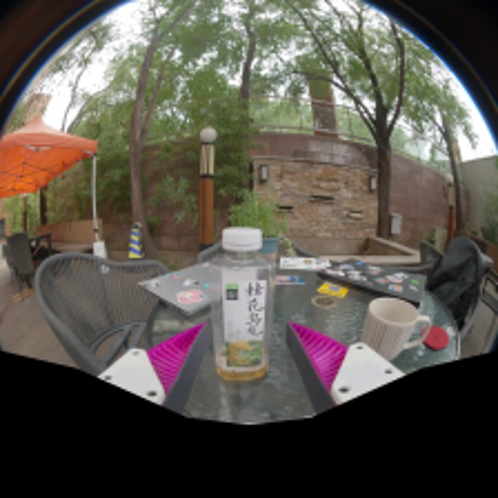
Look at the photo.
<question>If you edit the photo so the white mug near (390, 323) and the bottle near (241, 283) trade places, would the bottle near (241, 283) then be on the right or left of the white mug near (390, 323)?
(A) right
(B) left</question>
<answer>(A) right</answer>
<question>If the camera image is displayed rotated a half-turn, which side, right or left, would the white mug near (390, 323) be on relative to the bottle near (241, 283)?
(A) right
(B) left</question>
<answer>(B) left</answer>
